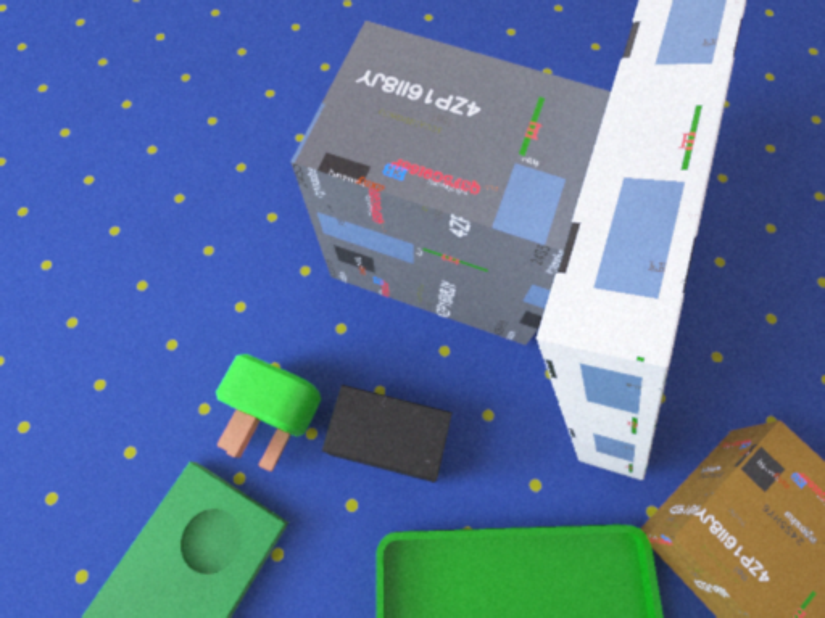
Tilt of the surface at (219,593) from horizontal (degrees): 0
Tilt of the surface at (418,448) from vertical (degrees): 90
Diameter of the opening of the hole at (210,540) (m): 0.03
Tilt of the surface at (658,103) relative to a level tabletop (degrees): 21
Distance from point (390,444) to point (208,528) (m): 0.09
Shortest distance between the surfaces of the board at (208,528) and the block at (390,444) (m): 0.03
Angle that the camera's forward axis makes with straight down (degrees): 20
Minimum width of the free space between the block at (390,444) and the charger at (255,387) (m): 0.01
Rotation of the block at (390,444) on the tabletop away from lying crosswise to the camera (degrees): 14
